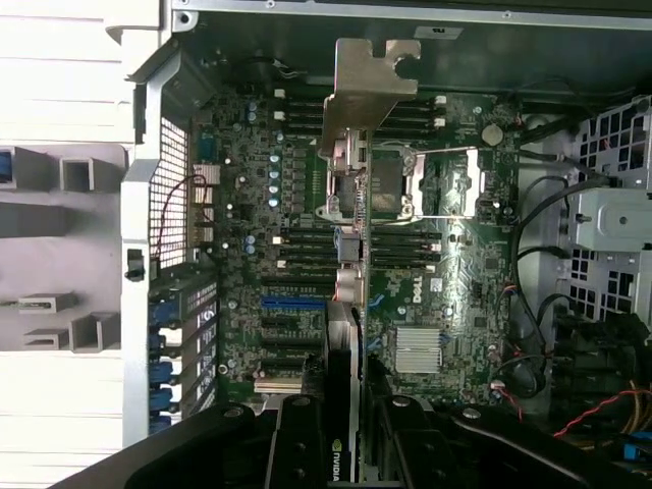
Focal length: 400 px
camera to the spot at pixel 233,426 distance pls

approx. 9.2 centimetres

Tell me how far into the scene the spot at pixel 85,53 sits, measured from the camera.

approx. 39.4 centimetres

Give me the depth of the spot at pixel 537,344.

approx. 38.8 centimetres

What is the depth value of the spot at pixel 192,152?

approx. 35.3 centimetres

